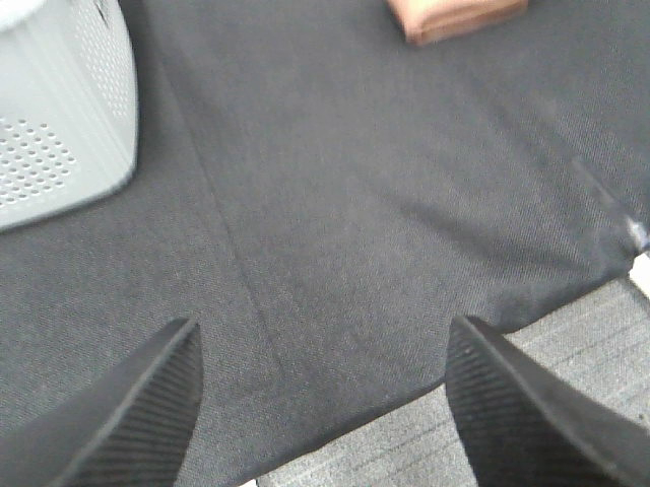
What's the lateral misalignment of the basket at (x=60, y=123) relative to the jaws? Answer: left by 17.4 centimeters
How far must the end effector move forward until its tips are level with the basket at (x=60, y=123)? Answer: ~24.4 centimeters
